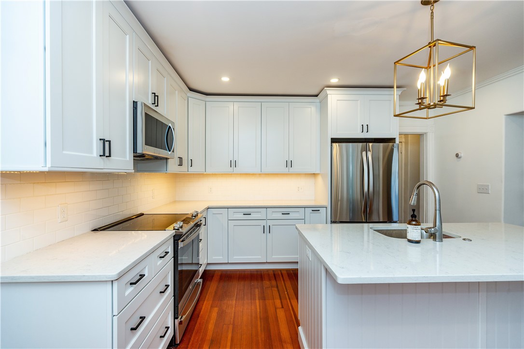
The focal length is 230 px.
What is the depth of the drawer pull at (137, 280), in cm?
124.4
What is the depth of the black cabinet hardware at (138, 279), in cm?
124.4
